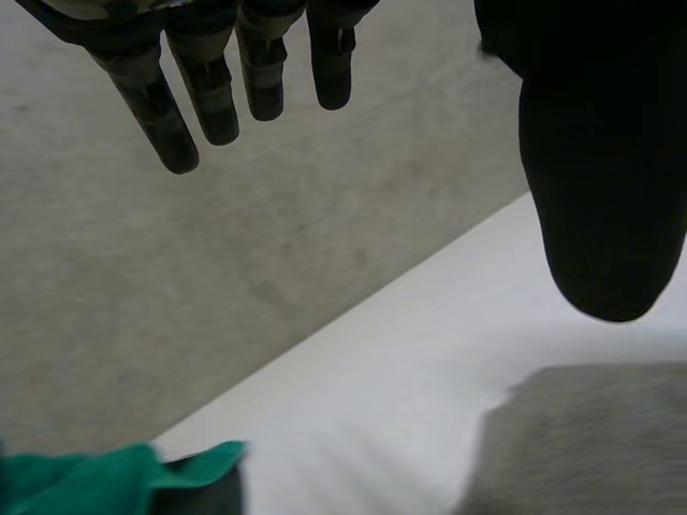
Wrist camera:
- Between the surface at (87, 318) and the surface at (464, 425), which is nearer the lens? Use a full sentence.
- Depth-wise, of the surface at (464, 425) and the surface at (87, 318), the nearer is the surface at (464, 425).
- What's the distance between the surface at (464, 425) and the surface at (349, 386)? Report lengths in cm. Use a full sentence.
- Going straight from the surface at (464, 425) to the surface at (349, 386) covers 17.1 cm.
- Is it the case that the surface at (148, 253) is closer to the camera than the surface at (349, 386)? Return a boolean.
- False
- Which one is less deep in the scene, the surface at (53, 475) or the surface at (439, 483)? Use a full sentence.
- Of the surface at (53, 475) and the surface at (439, 483), the shallower in depth is the surface at (439, 483).
